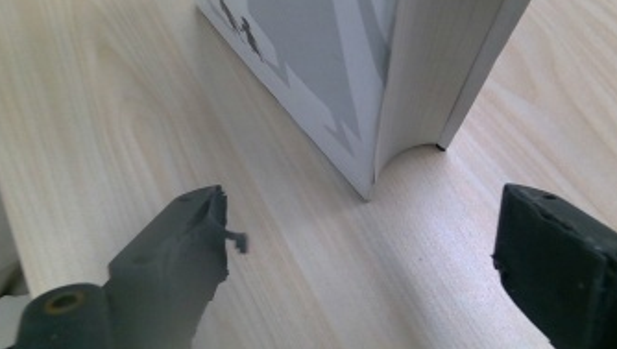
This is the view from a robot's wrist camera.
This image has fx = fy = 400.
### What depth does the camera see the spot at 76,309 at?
Looks like 6.1 cm.

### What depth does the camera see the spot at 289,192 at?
Looks like 18.3 cm.

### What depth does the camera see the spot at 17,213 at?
Looks like 19.5 cm.

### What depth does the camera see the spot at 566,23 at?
Looks like 19.5 cm.

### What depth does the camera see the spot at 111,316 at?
Looks like 6.7 cm.

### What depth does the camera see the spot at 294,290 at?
Looks like 16.8 cm.

